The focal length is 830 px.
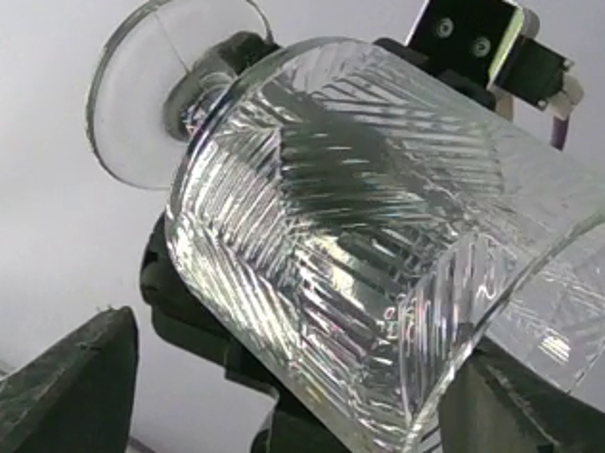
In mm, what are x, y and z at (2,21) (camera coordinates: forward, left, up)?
(776, 281, 192)

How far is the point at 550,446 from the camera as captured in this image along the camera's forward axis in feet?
0.29

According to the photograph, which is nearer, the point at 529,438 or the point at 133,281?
the point at 529,438

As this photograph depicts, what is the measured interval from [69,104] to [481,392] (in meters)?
0.72

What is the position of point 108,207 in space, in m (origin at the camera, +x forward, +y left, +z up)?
(0.781, 0.184, 0.018)

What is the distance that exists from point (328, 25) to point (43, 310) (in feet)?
1.29

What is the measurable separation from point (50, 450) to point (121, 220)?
27.55 inches

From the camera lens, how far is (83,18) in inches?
29.73

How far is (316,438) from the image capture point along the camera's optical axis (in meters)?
0.36

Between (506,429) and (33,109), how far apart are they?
75.5 cm

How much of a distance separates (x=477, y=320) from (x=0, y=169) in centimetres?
75.0

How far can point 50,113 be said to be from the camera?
0.78 meters

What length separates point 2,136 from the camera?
0.80m

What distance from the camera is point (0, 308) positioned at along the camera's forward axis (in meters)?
0.83

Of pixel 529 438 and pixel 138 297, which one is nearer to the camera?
pixel 529 438

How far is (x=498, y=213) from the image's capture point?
13.9cm

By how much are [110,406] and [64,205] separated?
69.4cm

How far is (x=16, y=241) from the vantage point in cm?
81.4

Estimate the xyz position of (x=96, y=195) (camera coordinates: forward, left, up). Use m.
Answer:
(0.782, 0.195, 0.029)

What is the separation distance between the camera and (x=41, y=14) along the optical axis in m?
0.77
